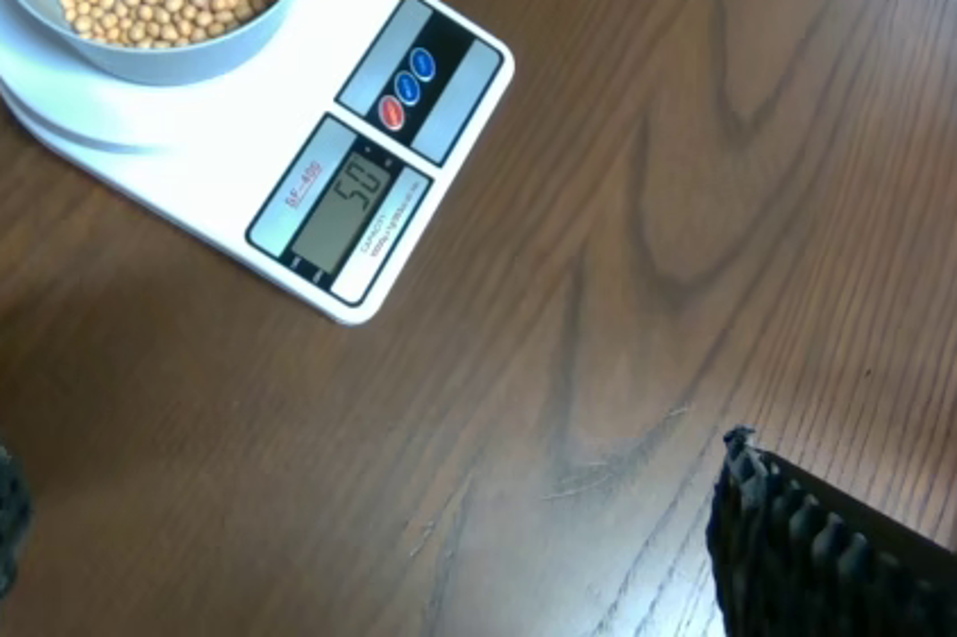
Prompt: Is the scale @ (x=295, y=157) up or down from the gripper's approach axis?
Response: down

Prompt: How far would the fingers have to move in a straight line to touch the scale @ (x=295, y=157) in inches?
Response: 9.0 in

